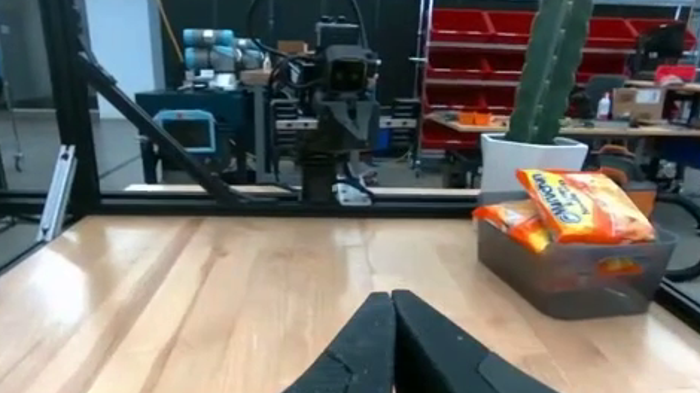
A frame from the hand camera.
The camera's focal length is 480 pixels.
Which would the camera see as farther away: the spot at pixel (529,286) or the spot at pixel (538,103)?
I'd go with the spot at pixel (538,103).
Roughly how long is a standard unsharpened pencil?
A standard unsharpened pencil is about 19 centimetres long.
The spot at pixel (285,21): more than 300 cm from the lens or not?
Yes
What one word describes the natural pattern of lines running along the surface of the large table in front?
Grain
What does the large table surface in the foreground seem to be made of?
It seems to be made of wood.
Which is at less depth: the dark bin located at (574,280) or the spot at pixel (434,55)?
The dark bin located at (574,280), it seems.
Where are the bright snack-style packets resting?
They are in the grey container on the right side of the table.
